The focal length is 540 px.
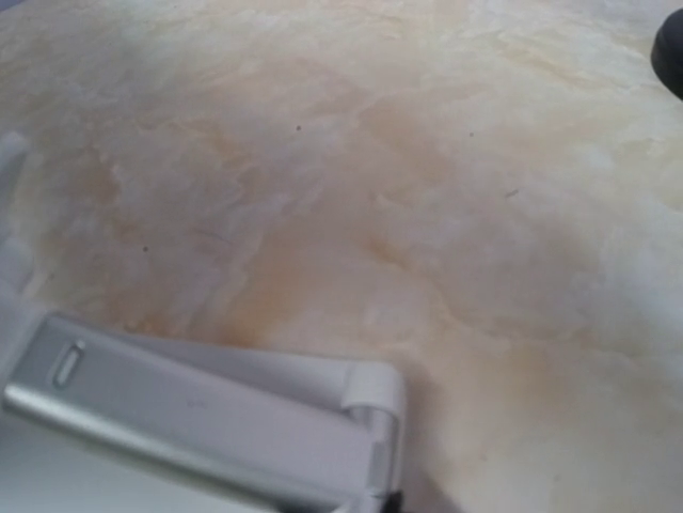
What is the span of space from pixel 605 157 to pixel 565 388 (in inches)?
3.77

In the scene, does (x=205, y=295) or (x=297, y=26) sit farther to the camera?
(x=297, y=26)

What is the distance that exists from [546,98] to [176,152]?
0.507 ft

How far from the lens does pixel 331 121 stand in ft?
0.718

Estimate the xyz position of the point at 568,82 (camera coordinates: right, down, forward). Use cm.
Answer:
(9.9, -7.4, 21.6)

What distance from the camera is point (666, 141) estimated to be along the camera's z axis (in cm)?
17.9

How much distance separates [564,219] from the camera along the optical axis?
0.525ft

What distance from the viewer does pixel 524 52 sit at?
9.40 inches

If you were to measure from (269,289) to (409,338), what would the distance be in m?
0.045

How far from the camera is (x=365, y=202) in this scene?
0.590 feet

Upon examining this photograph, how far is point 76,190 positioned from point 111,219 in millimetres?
34

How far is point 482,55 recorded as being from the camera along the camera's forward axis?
0.243 metres

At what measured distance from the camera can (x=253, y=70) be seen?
26.6cm

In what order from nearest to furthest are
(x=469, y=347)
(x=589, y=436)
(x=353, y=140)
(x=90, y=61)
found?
(x=589, y=436) < (x=469, y=347) < (x=353, y=140) < (x=90, y=61)

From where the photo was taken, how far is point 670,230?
0.492 feet

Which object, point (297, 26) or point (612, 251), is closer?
point (612, 251)

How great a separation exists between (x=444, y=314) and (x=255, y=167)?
0.098 metres

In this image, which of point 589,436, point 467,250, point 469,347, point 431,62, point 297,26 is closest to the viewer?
point 589,436

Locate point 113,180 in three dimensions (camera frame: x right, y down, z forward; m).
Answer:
(-0.092, -0.032, 0.215)

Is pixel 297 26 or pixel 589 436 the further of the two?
pixel 297 26

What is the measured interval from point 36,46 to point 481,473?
1.398 ft

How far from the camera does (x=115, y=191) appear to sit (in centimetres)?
20.9

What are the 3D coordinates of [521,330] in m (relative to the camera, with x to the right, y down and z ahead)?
(0.048, 0.019, 0.135)
